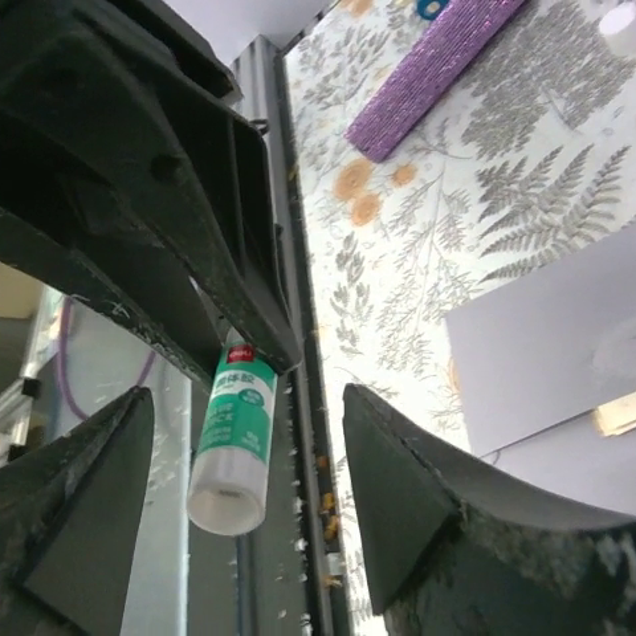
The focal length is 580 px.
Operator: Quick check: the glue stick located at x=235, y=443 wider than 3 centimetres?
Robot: no
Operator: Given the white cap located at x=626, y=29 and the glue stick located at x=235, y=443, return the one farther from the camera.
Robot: The white cap is further away.
